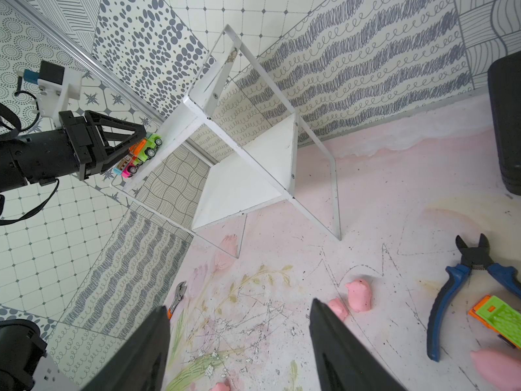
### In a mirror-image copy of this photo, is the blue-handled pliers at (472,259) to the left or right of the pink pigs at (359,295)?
left

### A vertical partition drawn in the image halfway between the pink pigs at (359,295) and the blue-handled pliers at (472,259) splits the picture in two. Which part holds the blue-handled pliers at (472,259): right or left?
right

